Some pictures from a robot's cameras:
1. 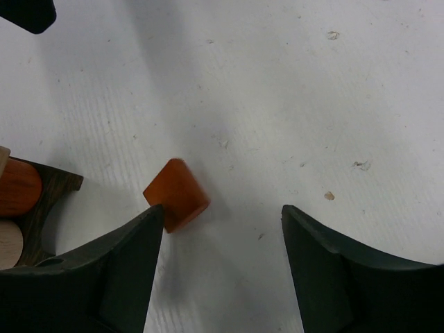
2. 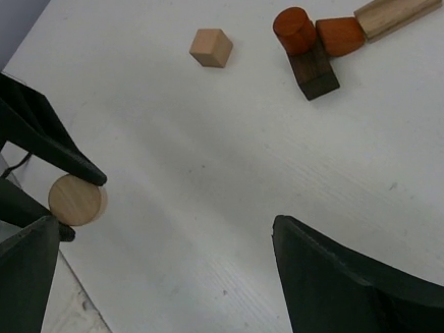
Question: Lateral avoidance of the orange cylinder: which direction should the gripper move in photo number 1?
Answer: right

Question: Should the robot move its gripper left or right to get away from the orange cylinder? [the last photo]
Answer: left

